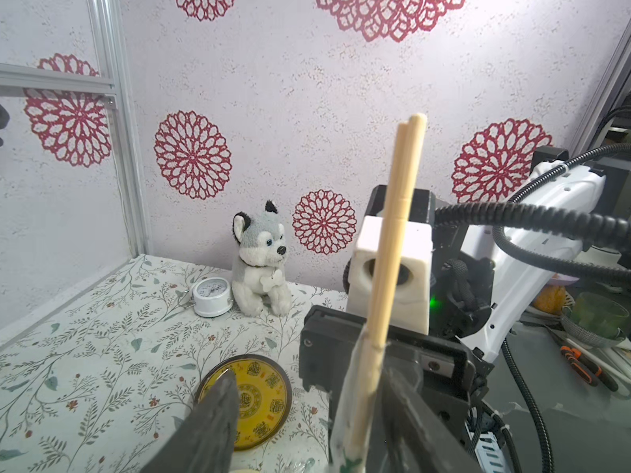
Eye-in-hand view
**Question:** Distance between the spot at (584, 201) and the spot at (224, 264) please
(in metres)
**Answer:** 0.76 metres

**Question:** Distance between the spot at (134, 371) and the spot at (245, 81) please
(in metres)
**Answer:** 0.59 metres

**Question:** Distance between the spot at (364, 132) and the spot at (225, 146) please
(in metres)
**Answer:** 0.34 metres

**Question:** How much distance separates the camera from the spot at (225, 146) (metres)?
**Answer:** 0.66 metres

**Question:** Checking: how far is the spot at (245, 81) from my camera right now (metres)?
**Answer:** 0.60 metres

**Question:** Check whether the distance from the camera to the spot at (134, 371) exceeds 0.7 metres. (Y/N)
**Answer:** N

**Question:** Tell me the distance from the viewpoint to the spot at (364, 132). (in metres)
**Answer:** 0.60 metres

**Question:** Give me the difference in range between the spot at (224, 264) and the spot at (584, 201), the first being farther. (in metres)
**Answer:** 0.51 metres

